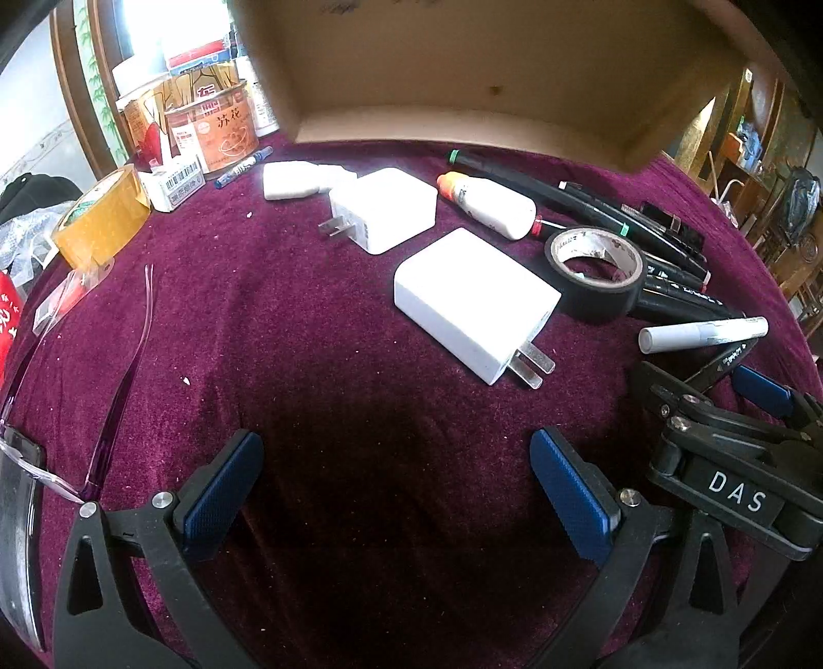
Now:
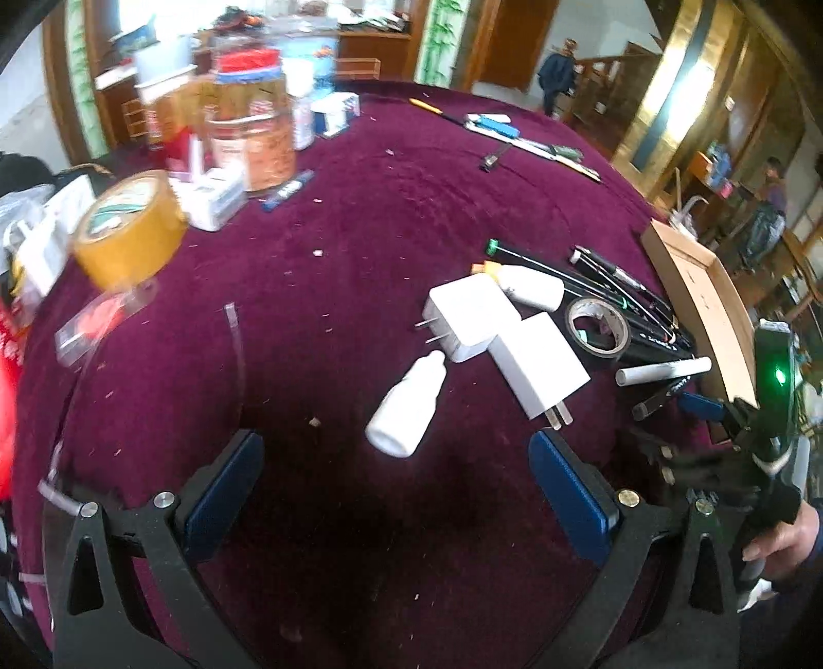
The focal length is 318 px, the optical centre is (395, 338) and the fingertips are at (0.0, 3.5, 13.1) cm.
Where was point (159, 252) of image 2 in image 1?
[119, 234]
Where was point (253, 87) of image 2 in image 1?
[196, 73]
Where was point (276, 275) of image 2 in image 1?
[207, 239]
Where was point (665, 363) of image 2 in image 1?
[706, 322]
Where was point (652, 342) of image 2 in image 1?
[682, 290]
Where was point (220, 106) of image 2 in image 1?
[173, 97]
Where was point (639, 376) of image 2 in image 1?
[671, 340]
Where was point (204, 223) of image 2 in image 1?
[161, 204]
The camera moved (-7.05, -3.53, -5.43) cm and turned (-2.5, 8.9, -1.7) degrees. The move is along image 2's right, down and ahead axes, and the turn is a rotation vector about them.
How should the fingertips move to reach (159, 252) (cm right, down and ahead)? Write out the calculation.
Same point in image 1: (119, 234)
Lens distortion: too large to triangulate
Depth by eye ≈ 19.5 cm
Right of the camera ≈ -18.8 cm
Down from the camera ≈ -6.8 cm
From the fingertips = (right, down, depth) − fingertips = (-18.8, -6.8, 19.5) − (0.0, 3.5, 13.1) = (-18.8, -10.3, 6.4) cm
Between the fingers? no
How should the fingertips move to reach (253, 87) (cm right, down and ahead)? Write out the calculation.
Same point in image 1: (196, 73)
Lens distortion: too large to triangulate
Depth by eye ≈ 17.3 cm
Right of the camera ≈ -11.2 cm
Down from the camera ≈ -19.7 cm
From the fingertips = (right, down, depth) − fingertips = (-11.2, -19.7, 17.3) − (0.0, 3.5, 13.1) = (-11.2, -23.2, 4.2) cm
Between the fingers? no
